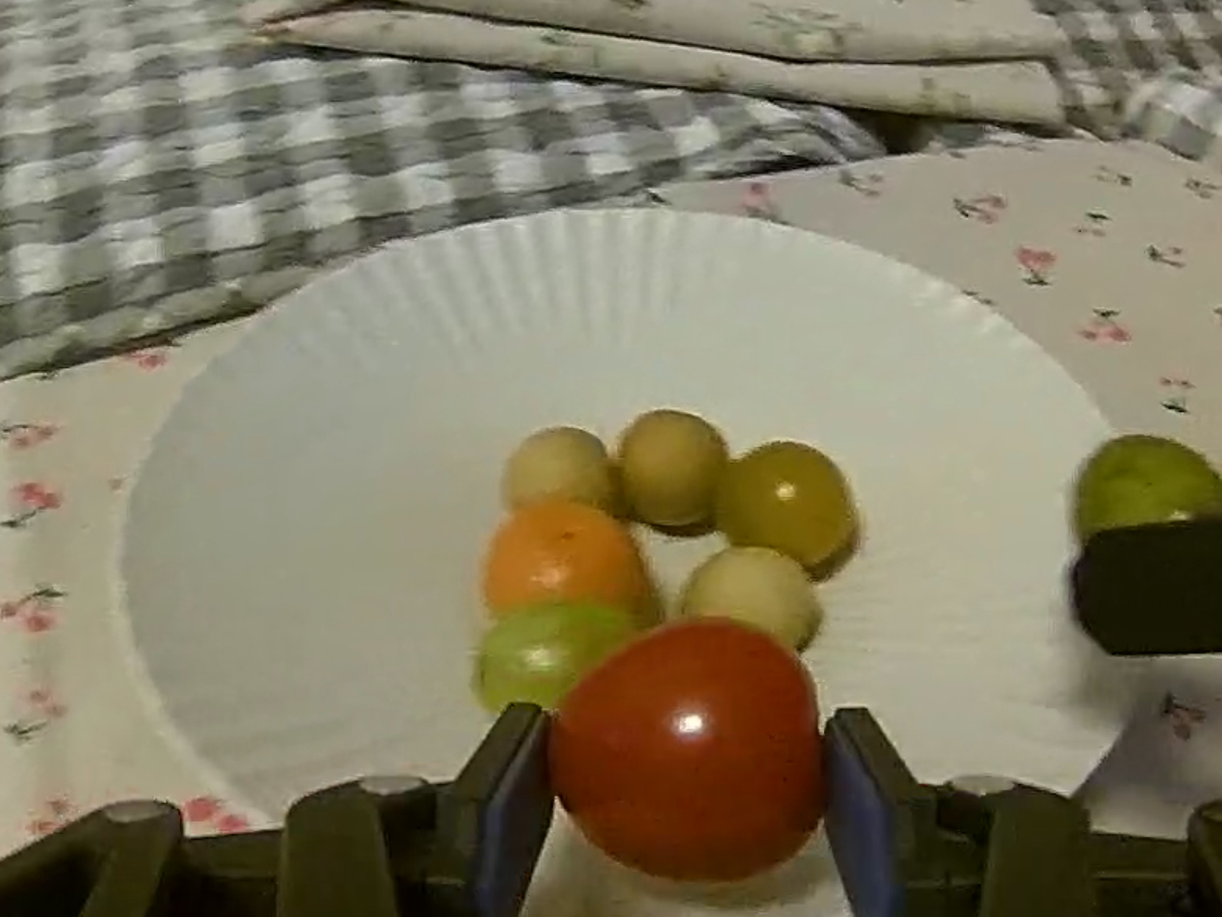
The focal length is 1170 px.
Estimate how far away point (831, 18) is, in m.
0.425
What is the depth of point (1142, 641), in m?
0.141
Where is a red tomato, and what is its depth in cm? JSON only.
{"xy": [683, 751], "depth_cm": 13.8}
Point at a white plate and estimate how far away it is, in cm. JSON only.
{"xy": [309, 518], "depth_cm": 24.5}
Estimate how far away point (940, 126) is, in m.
0.418
